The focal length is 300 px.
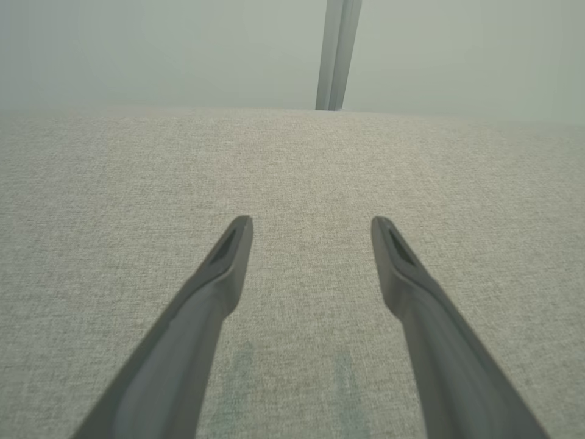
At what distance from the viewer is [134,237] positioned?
0.609 feet

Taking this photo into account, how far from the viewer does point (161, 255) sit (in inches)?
6.97

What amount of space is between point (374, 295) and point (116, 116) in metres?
0.30

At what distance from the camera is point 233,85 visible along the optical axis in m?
0.58

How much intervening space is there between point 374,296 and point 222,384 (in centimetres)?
9.0

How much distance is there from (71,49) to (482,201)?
0.65 meters

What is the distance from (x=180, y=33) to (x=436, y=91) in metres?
0.53

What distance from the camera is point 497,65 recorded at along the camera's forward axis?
61.4 centimetres

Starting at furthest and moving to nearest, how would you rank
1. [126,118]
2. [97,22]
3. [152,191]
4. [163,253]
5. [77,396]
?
[97,22], [126,118], [152,191], [163,253], [77,396]

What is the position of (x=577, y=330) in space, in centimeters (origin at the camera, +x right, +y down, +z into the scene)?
(16.6, 6.5, 16.3)

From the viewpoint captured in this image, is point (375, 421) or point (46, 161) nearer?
point (375, 421)

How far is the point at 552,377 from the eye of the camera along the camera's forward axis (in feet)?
0.47

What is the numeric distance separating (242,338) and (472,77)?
740mm

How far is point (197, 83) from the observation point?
0.57m

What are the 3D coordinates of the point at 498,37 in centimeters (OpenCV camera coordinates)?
(42.6, -37.5, 57.3)

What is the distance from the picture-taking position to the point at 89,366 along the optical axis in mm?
134

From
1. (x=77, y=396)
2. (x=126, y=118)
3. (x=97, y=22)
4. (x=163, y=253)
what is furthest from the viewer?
(x=97, y=22)

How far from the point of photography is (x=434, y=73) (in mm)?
612

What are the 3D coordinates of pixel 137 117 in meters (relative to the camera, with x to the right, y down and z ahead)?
(-0.158, -0.105, 0.305)

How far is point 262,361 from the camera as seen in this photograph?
0.14 metres

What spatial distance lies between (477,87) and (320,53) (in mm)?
376

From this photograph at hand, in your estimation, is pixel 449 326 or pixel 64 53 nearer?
pixel 449 326

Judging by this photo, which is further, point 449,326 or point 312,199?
point 312,199
